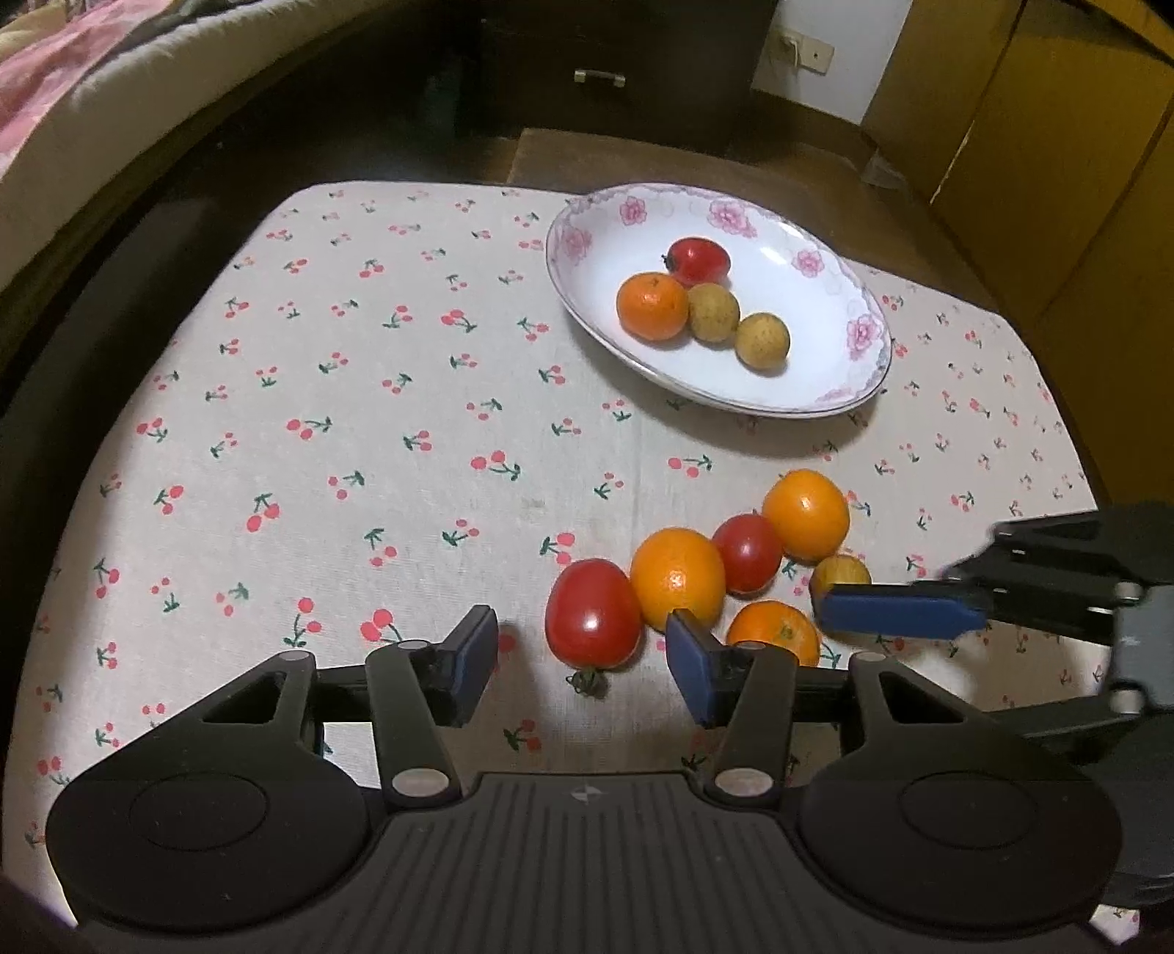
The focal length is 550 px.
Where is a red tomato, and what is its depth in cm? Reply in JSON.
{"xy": [593, 613], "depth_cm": 16.3}
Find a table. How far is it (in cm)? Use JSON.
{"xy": [309, 441], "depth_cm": 20.4}
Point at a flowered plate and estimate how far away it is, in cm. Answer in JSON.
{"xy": [844, 397], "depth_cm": 22.6}
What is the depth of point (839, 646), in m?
0.195
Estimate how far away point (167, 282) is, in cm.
23.0
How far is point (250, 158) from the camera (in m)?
0.290
